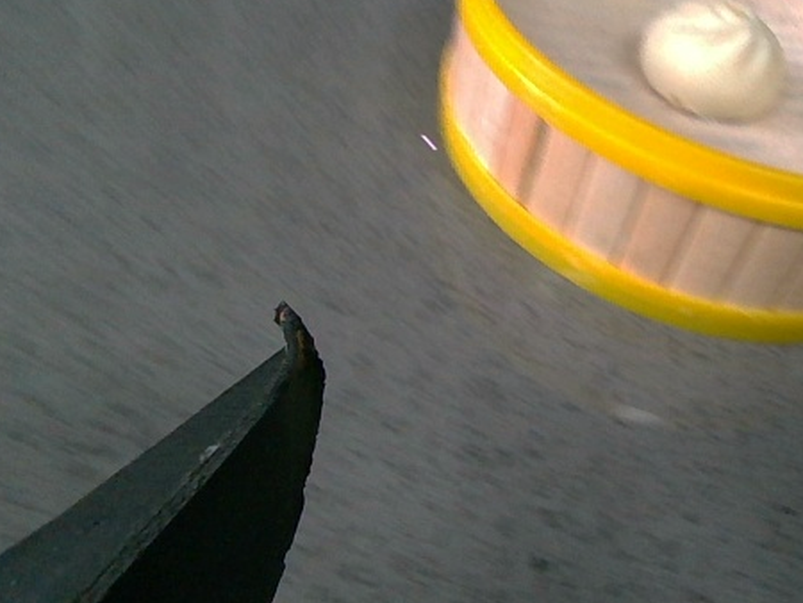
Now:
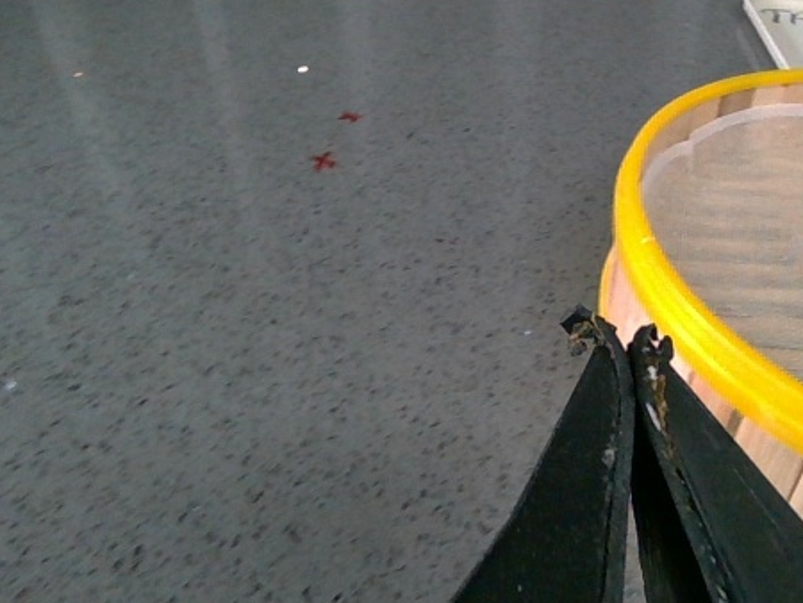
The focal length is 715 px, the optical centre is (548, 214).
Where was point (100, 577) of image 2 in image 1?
out of view
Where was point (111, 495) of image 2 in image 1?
out of view
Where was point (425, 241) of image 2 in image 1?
[283, 18]
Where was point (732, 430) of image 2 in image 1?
[540, 141]
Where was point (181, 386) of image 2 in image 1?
[31, 107]
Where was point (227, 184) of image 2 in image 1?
out of view
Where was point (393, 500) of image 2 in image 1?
[245, 203]
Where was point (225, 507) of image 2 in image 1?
[82, 199]
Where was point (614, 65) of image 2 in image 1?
out of view
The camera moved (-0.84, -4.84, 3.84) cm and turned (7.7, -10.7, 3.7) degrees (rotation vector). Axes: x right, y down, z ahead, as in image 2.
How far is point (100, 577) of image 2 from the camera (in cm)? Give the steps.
Match in image 1: out of view, so can't triangulate
Estimated depth ≈ 18.1 cm
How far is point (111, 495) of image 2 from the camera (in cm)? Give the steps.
Match in image 1: out of view, so can't triangulate
Estimated depth ≈ 20.0 cm
